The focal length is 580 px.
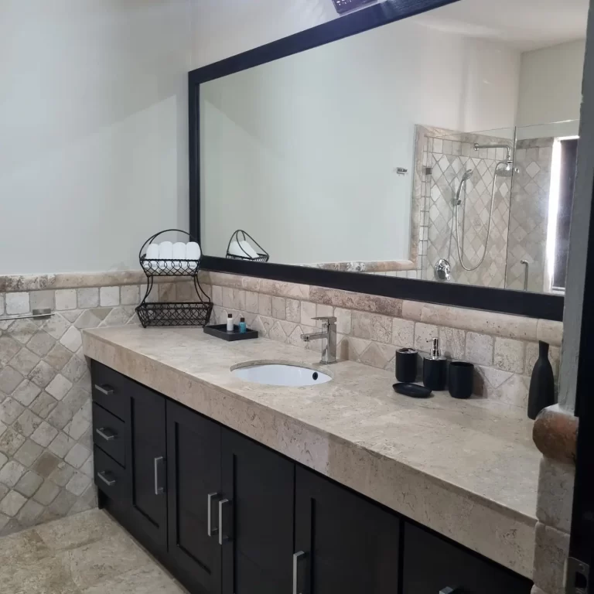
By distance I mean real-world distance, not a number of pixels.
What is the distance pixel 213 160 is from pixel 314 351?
1.17m

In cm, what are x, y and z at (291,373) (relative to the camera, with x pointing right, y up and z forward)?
(-2, -28, 213)

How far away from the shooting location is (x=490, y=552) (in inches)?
42.0

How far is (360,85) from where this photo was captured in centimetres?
227

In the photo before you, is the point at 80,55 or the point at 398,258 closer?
the point at 398,258

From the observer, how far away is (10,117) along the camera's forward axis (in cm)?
238

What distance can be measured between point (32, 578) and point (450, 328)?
1858 mm

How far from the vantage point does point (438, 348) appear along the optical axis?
1.81m

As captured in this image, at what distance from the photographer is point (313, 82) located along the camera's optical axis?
7.87 ft

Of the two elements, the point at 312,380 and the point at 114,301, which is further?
the point at 114,301

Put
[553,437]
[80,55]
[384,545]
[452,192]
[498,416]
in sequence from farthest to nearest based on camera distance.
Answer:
1. [80,55]
2. [452,192]
3. [498,416]
4. [384,545]
5. [553,437]

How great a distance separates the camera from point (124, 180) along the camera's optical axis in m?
2.73

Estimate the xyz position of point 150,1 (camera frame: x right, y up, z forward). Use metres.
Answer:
(-0.69, 1.39, 2.73)

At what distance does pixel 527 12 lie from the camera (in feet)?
5.31

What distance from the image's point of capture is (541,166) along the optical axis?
1602 millimetres

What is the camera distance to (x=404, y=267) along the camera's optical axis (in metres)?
1.99

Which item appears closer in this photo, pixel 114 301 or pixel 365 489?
pixel 365 489

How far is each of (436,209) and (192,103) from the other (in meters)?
1.52

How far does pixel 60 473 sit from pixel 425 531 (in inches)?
78.8

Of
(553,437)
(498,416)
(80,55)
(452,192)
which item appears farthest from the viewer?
(80,55)

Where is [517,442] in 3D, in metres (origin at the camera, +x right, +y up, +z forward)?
(0.51, -0.34, 1.35)

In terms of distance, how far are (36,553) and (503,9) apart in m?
2.64

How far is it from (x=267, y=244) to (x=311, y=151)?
1.49 feet
